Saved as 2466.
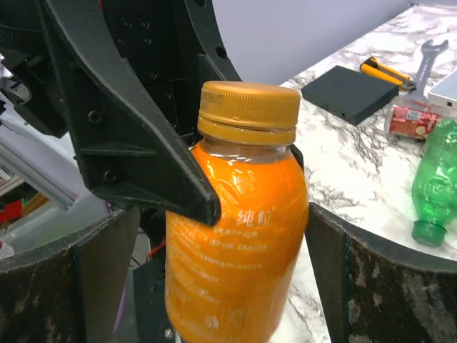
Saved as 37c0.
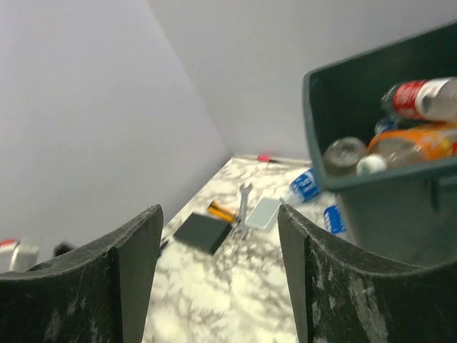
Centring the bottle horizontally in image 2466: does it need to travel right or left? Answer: left
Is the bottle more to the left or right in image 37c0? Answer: right
